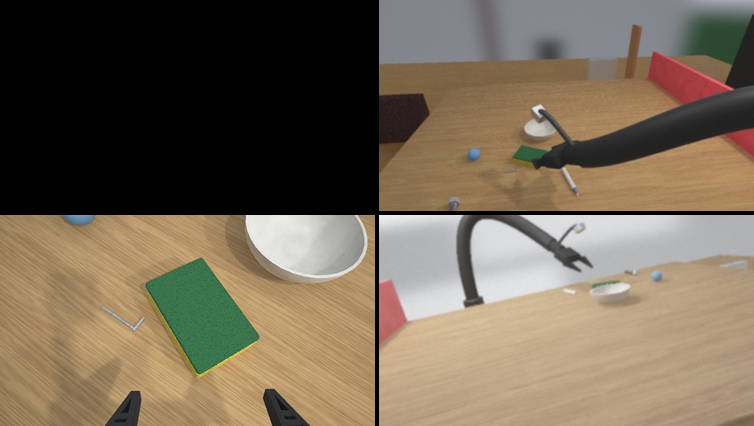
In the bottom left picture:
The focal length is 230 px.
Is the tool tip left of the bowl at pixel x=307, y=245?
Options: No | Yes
Yes
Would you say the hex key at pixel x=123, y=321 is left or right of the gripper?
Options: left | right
left
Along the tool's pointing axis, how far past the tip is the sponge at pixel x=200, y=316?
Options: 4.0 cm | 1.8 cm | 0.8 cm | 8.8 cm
8.8 cm
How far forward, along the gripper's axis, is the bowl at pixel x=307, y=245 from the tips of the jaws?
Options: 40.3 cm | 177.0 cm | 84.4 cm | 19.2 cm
19.2 cm
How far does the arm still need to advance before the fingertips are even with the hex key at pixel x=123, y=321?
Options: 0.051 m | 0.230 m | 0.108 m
0.108 m
